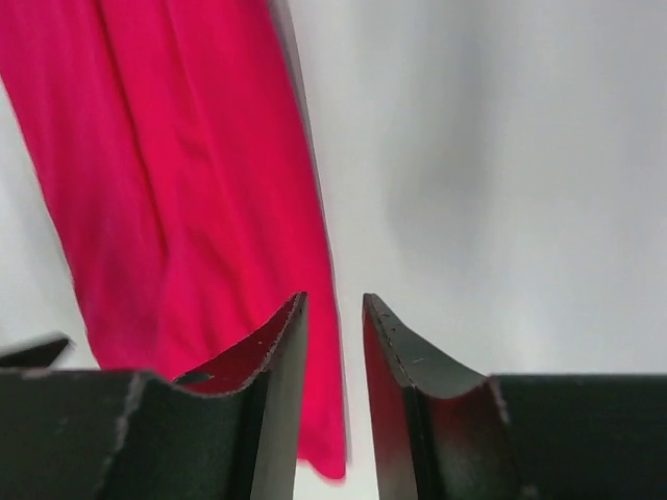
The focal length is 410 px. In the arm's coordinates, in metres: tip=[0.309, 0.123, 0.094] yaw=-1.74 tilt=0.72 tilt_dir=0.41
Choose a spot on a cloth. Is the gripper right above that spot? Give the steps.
Cloth: pixel (156, 109)
Going straight down, the gripper lands at: (398, 246)
Offset right in the image ~ -0.133 m
Offset up in the image ~ 0.070 m
Image right, in the arm's axes = (cos(yaw), sin(yaw)) = (cos(-1.74), sin(-1.74)) = (-0.168, -0.986)
Image up, in the arm's axes = (-sin(yaw), cos(yaw)) = (0.986, -0.168)
Move = offset right * image right + offset up * image up = -0.133 * (-0.168, -0.986) + 0.070 * (0.986, -0.168) = (0.091, 0.119) m
Goal = tip + move = (0.309, 0.123) + (0.091, 0.119) = (0.400, 0.242) m
Distance to move = sqrt(0.091**2 + 0.119**2) = 0.150 m
Lined up (within 0.02 m)? 0.150 >= 0.02, so no
